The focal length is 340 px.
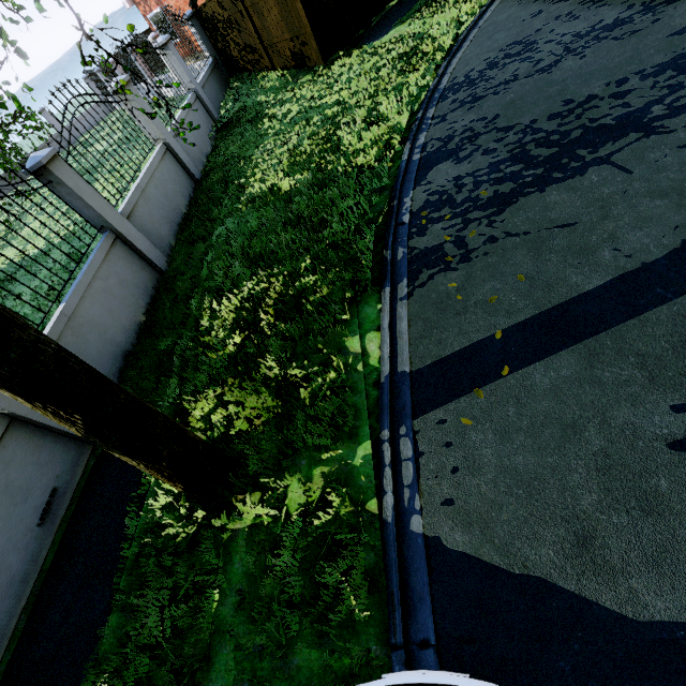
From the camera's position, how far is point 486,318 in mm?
3594

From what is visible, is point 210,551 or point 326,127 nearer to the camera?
point 210,551

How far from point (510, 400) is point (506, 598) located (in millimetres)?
1471

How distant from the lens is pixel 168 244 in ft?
25.3

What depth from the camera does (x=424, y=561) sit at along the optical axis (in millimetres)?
2666

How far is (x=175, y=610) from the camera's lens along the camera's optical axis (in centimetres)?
313

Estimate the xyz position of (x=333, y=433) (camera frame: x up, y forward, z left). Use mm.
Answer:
(-943, 3572, 95)

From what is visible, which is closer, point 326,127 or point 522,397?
point 522,397

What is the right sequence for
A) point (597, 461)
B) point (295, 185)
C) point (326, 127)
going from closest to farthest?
1. point (597, 461)
2. point (295, 185)
3. point (326, 127)

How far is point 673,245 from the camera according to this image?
321cm

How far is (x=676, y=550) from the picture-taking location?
2.15m

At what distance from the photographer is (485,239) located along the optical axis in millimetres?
4203

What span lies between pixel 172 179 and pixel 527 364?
9042mm

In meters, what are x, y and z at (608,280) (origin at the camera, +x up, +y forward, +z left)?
(0.60, 3.29, -2.54)

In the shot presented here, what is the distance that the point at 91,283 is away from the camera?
5.69m

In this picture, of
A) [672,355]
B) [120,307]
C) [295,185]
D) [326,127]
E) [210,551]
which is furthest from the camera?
[326,127]

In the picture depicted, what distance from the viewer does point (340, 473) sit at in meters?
3.30

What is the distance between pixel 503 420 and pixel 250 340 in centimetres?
313

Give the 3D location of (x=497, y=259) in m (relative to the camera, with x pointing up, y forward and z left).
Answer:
(0.96, 3.95, -1.79)

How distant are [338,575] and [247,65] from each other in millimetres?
15924

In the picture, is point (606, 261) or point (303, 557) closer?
point (303, 557)

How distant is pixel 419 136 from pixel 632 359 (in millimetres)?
5259

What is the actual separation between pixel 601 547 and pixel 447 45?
9.88 meters
